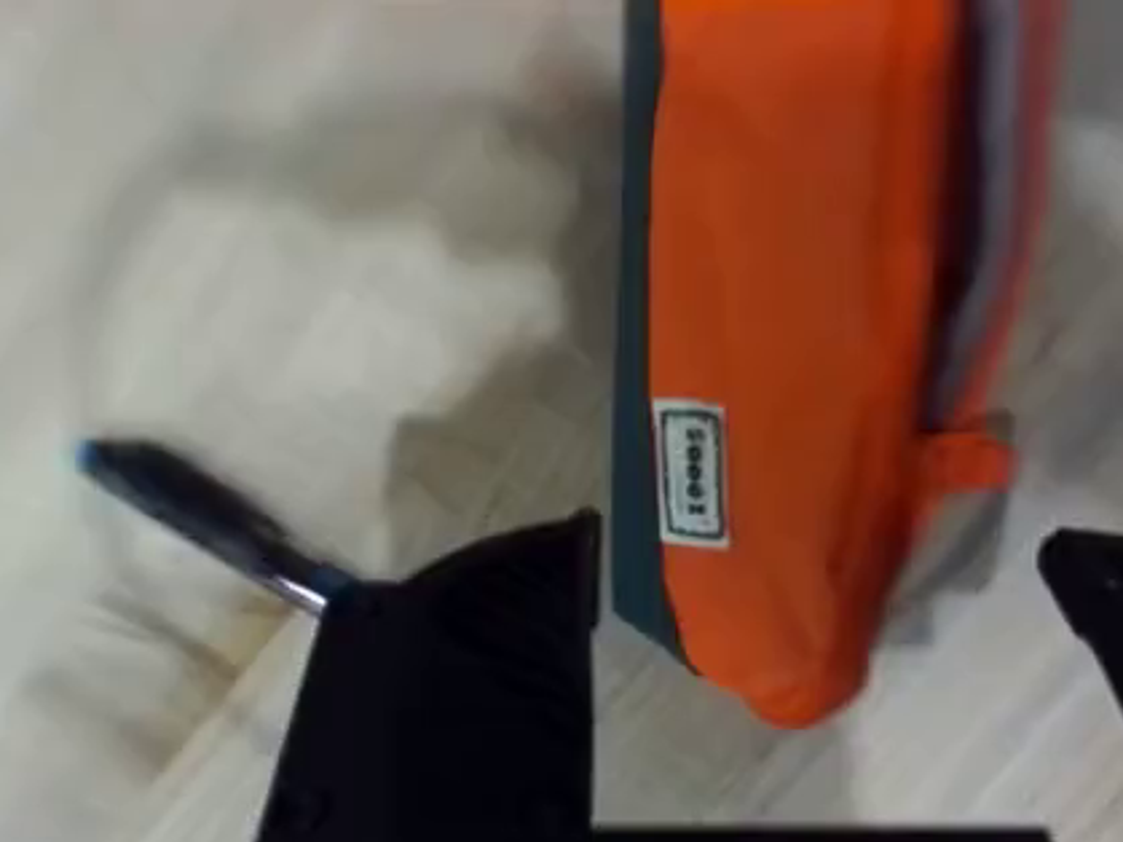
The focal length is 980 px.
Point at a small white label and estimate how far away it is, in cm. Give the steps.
Pixel: (684, 419)
Edge pixels: (689, 399), (694, 544)
Size in the image = √((694 - 689)² + (544 - 399)²) = 145 px
Physical size ≈ 3.7 cm
Depth = focal length · physical size / size in the image = 980 · 3.7 / 145 = 25.0 cm
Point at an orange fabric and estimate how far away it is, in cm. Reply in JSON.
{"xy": [805, 103], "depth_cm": 19.8}
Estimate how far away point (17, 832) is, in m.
0.289
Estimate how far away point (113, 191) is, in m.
0.256
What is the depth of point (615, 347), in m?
0.281
